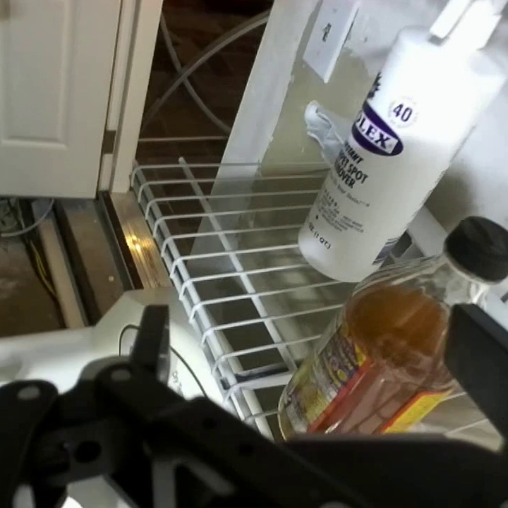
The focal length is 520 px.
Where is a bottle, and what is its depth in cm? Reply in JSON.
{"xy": [438, 82], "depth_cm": 33.6}
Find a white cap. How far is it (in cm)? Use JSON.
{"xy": [466, 22], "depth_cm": 32.4}
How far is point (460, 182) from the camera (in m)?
0.541
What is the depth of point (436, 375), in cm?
24.6
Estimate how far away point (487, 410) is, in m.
0.136
